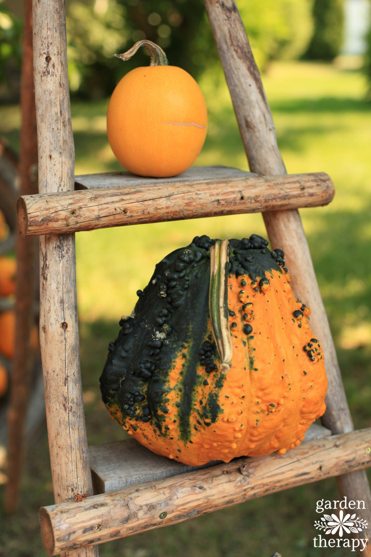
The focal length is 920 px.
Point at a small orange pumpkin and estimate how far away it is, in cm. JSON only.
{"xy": [156, 117], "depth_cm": 104.6}
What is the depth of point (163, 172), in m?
1.076
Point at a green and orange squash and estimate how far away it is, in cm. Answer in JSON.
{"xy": [217, 356], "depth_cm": 95.2}
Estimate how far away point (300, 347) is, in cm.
100.7
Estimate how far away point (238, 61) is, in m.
1.120
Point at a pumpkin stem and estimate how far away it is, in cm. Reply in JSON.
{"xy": [220, 301], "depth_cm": 94.3}
